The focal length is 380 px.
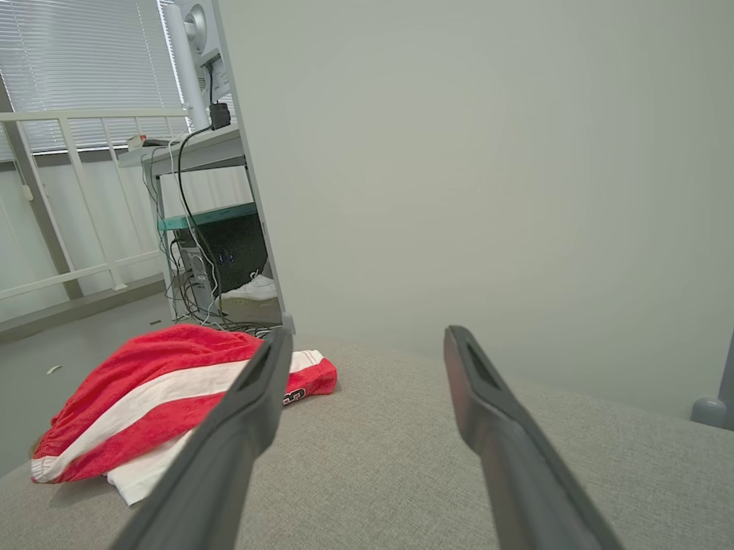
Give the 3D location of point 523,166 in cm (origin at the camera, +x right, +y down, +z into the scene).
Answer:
(23.8, -16.5, 58.8)

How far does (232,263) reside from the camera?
1842 millimetres

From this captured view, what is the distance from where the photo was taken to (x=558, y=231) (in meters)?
0.580

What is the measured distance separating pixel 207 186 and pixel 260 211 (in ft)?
5.833

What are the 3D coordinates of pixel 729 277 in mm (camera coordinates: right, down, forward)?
(458, 3, 466)

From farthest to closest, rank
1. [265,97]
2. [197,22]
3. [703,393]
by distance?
[197,22] > [265,97] > [703,393]

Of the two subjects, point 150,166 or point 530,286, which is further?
point 150,166

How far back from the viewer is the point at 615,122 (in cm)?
50.3

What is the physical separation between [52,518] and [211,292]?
161.0 cm

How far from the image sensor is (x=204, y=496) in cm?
5.8

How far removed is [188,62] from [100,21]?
1.753 metres

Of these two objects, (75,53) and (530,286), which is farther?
(75,53)

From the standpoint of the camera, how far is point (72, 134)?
87.37 inches

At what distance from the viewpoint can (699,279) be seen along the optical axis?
19.14 inches

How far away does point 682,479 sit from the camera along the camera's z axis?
0.812 ft

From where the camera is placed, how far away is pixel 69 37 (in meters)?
2.225

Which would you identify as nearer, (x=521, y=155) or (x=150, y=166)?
(x=521, y=155)

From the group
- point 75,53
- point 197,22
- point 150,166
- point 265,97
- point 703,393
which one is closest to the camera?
point 703,393

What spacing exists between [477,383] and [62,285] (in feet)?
9.768

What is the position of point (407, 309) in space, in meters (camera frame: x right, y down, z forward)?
(0.086, 0.076, 0.807)

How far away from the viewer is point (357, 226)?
2.720 ft

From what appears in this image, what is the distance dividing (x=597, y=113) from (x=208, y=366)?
0.581 m

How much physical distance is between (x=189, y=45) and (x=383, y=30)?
2.776ft
